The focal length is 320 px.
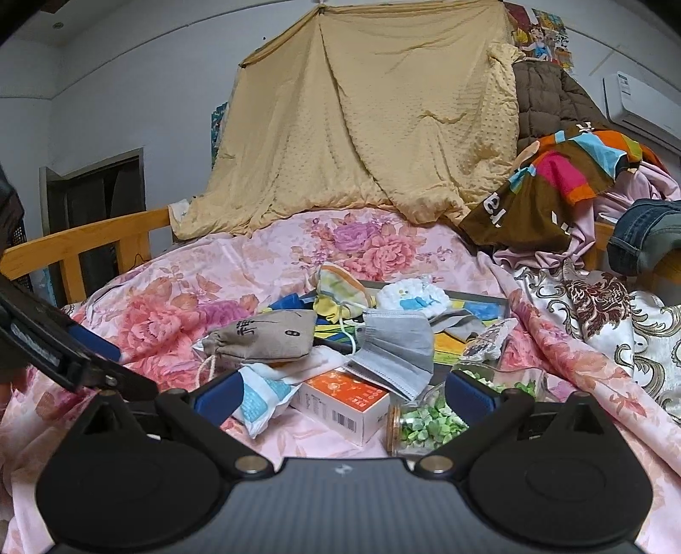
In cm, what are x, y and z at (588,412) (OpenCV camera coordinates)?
(6.9, 3.3, 6.5)

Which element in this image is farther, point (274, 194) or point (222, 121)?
point (222, 121)

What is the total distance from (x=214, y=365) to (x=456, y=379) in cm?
29.1

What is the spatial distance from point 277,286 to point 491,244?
0.530m

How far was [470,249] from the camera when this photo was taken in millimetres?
771

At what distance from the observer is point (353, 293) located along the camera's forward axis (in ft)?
1.843

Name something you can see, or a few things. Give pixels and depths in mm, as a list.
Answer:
- dark-rimmed tray (481, 298): 530 mm
- grey-brown drawstring pouch (264, 338): 313 mm
- colourful cloth pouch (340, 293): 560 mm
- tan blanket (362, 127): 1036 mm
- white-teal packet (259, 404): 265 mm
- grey face mask (395, 345): 332 mm

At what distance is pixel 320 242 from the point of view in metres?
0.847

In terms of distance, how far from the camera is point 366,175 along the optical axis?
0.991 metres

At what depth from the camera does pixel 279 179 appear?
0.991m

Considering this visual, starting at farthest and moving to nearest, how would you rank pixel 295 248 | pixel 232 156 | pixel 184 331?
pixel 232 156, pixel 295 248, pixel 184 331

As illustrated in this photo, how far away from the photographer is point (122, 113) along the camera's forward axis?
4.230 ft

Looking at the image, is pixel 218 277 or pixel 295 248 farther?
pixel 295 248

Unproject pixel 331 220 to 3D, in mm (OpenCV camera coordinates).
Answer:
(-36, -217, 897)

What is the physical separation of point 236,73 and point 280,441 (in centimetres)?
160.9

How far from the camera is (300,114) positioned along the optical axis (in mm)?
1035

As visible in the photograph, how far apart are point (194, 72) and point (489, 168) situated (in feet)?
4.904

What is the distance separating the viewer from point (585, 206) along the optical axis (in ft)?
1.691
